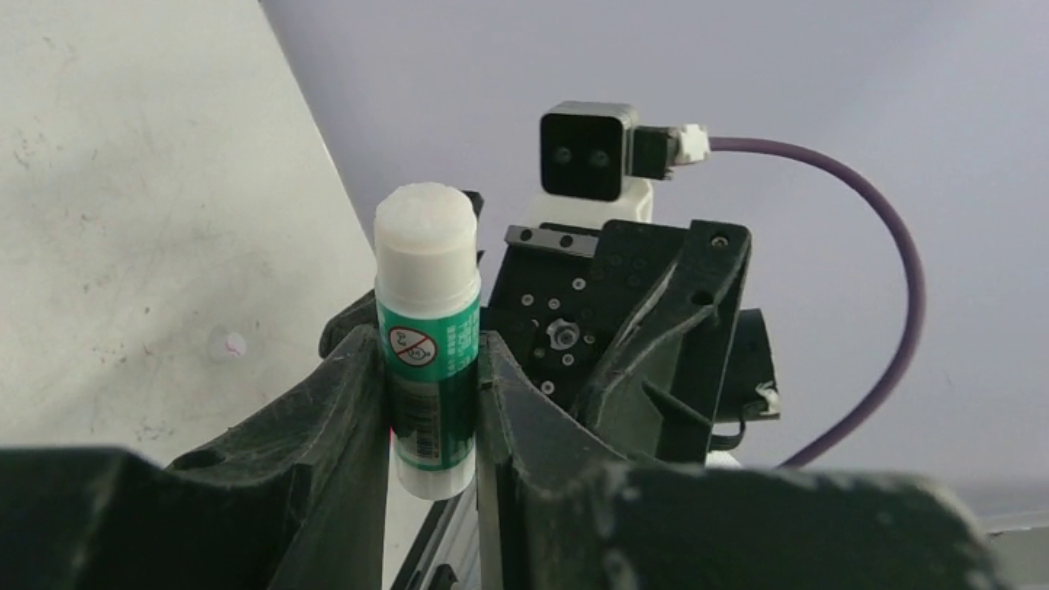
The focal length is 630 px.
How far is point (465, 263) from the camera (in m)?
0.11
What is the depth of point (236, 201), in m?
0.55
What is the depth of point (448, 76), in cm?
70.3
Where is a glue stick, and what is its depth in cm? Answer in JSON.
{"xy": [427, 282], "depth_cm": 10.6}
